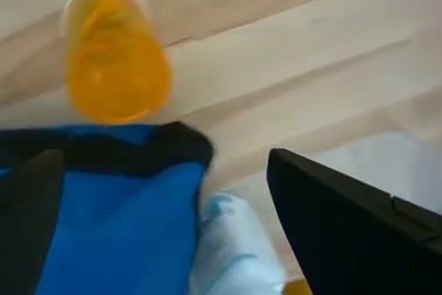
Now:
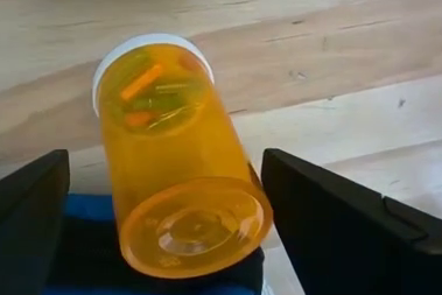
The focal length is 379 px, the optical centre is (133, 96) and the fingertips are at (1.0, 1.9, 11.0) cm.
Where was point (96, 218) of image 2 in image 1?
[81, 133]
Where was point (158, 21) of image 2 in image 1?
out of view
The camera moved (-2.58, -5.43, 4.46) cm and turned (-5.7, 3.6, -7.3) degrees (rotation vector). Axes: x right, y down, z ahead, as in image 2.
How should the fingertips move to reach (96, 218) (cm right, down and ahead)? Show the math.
Match in image 1: (81, 133)
Lens distortion: small
Corrected for the turn = (81, 133) rotated by (5.7, -3.6, 7.3) degrees = (55, 87)
Shift in y = 87 - 218 = -131 px
Pixels from centre = 87 - 96 = -9 px
Depth = (focal length × move down - pixels from centre × move ahead) / shift = (379 × (-5.43) - (-9) × 4.46) / (-131) = (-2057.97 - (-40.14)) / (-131) = -2017.83 / (-131) = 15.4 cm
Right of the camera = (x - centre x) × depth / focal length = (96 - 133) × 15.4 / 379 = -1.5 cm
Down from the camera = (y - centre y) × depth / focal length = (218 - 96) × 15.4 / 379 = 5.0 cm
From the fingertips = (right, down, depth) - fingertips = (-1.5, 5.0, 15.4) - (1.0, 1.9, 11.0) = (-2.5, 3.1, 4.4) cm
Between the fingers? no
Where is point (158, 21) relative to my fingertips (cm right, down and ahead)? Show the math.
Match in image 1: out of view, so can't triangulate
Depth by eye ≈ 13.0 cm
Right of the camera = (x - centre x) × depth / focal length = (158 - 133) × 13.0 / 379 = 0.9 cm
Down from the camera = (y - centre y) × depth / focal length = (21 - 96) × 13.0 / 379 = -2.6 cm
From the fingertips = (right, down, depth) - fingertips = (0.9, -2.6, 13.0) - (1.0, 1.9, 11.0) = (-0.1, -4.5, 2.0) cm
Between the fingers? no
